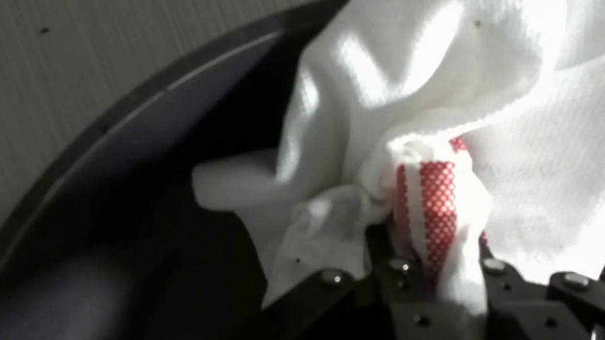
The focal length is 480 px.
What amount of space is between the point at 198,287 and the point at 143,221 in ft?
0.11

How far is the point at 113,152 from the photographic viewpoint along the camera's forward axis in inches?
5.59

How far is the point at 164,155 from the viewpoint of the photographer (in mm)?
160

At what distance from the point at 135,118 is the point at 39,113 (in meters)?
0.08

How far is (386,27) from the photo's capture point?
14.8cm

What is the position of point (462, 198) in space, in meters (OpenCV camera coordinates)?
(0.046, 0.008, 0.133)

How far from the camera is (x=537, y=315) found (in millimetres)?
97

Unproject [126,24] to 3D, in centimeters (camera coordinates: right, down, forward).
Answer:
(-6.9, -5.7, 19.5)

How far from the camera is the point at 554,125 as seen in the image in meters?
0.15

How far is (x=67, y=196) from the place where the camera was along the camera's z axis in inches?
5.49

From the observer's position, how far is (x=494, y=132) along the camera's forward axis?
155mm

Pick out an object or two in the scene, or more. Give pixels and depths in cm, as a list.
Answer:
- pan [76, 308]: 16.4 cm
- towel [452, 101]: 15.2 cm

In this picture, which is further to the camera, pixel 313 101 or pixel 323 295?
pixel 313 101

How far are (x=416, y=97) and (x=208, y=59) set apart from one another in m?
0.07

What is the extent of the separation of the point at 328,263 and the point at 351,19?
8.1cm

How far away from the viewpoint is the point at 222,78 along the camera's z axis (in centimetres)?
14.7
